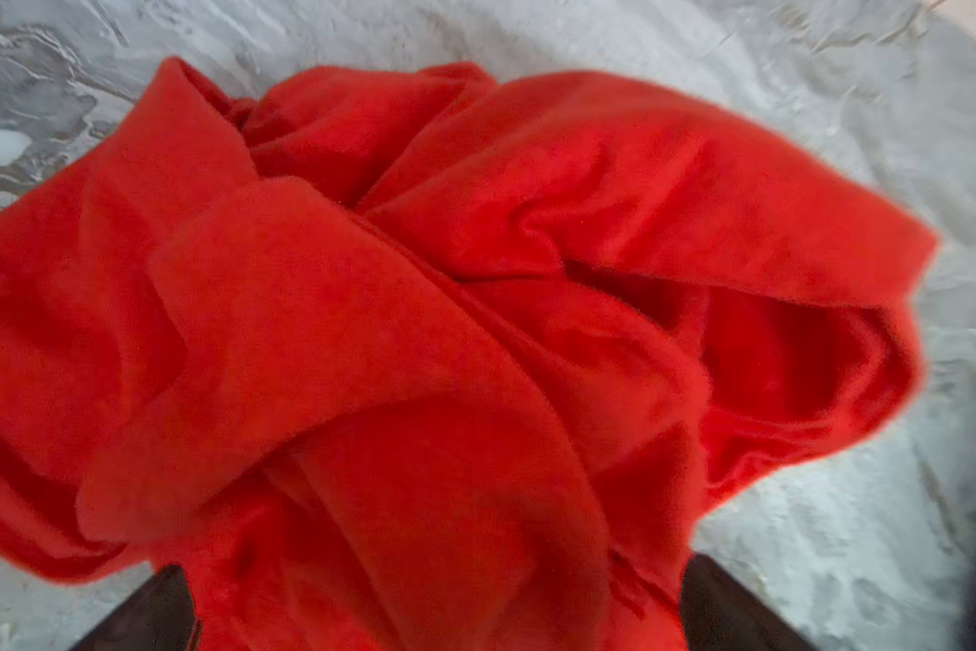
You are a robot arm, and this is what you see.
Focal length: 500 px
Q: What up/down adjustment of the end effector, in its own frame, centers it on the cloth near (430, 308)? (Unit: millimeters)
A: up: 46 millimeters
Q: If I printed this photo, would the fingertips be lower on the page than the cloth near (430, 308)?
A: yes
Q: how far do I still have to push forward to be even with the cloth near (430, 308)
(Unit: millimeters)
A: 19 millimeters
